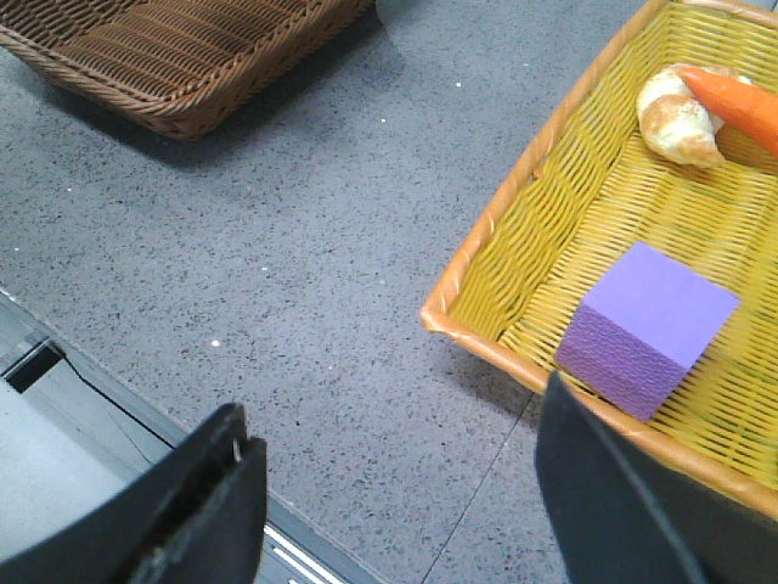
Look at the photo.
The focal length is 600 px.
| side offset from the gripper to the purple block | 12.5cm to the right |
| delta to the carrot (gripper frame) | 24.4cm to the right, then 3.5cm up, then 33.5cm forward |
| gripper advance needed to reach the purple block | 17.6cm |
